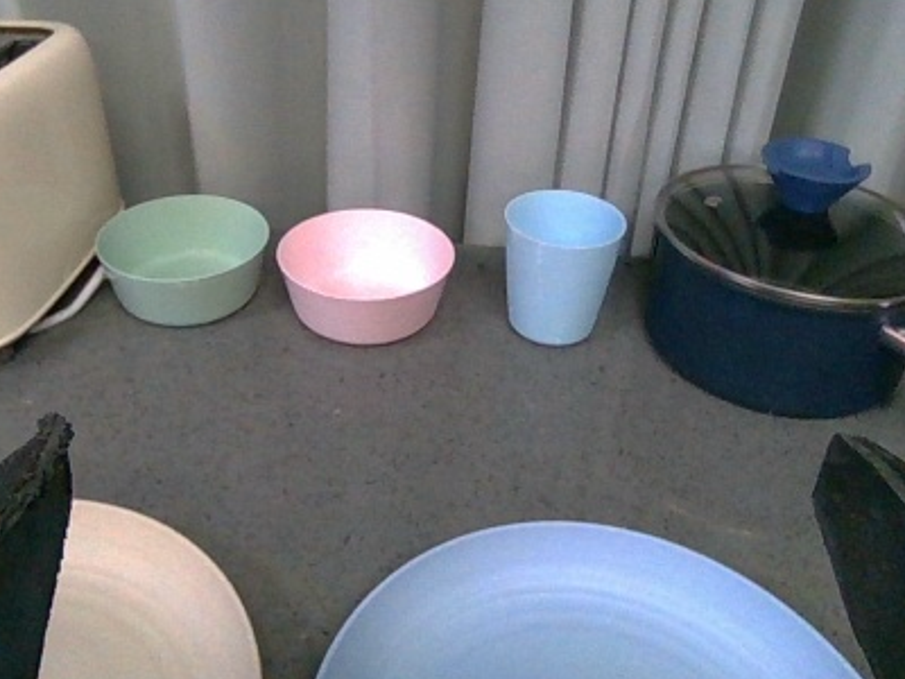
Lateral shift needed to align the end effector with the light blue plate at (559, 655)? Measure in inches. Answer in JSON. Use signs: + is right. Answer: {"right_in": 3.0}
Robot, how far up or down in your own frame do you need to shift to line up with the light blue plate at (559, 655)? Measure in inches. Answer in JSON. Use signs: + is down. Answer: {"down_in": 10.6}
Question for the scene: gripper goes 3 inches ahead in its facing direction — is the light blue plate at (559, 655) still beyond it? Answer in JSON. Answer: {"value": true}
